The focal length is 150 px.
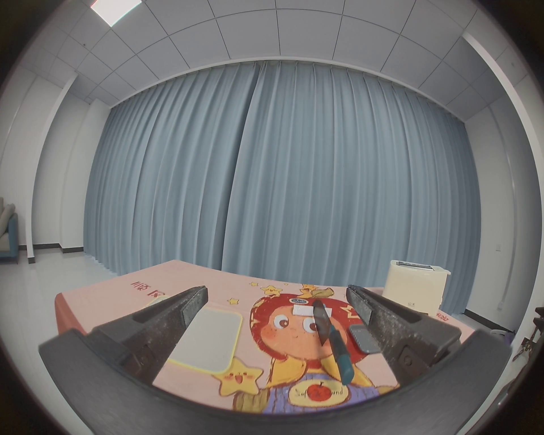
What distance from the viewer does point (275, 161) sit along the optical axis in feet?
3.838

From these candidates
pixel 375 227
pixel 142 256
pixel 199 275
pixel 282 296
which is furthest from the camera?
pixel 142 256

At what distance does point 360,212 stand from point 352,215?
0.078 metres

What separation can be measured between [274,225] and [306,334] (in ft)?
2.899

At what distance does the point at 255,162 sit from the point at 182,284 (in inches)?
40.31

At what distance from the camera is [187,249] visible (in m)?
1.226

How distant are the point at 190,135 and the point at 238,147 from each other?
57.3cm

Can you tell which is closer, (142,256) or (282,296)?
(282,296)

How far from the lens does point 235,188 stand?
1.148 m

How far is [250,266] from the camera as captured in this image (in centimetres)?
113.6

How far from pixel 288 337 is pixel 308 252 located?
85.4 centimetres

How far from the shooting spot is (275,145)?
3.834 feet

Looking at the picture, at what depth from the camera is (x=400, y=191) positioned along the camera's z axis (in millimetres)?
1042

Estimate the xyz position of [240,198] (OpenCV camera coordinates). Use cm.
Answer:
(-24.5, -15.7, 116.7)

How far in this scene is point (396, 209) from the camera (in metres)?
1.044

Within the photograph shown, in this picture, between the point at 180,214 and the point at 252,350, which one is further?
the point at 180,214

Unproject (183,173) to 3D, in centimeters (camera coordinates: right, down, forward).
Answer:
(-83.9, -42.1, 125.8)

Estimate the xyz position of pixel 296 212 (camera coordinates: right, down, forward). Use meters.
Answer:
(0.188, -0.039, 1.122)

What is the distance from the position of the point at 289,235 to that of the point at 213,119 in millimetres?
1331

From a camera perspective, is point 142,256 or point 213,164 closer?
point 213,164

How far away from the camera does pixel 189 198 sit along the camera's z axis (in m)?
1.232

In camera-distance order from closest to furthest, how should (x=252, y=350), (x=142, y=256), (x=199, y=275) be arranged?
(x=252, y=350) < (x=199, y=275) < (x=142, y=256)

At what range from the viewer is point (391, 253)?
3.409 feet
